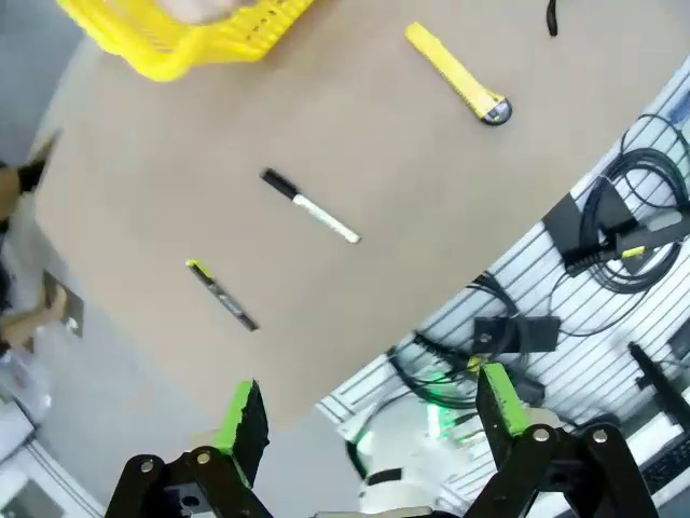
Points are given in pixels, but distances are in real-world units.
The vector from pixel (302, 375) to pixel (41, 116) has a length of 2.1 m.
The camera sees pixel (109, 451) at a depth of 2.2 m.
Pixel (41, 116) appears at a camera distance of 1.5 m.
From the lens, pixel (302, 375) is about 0.5 m away.
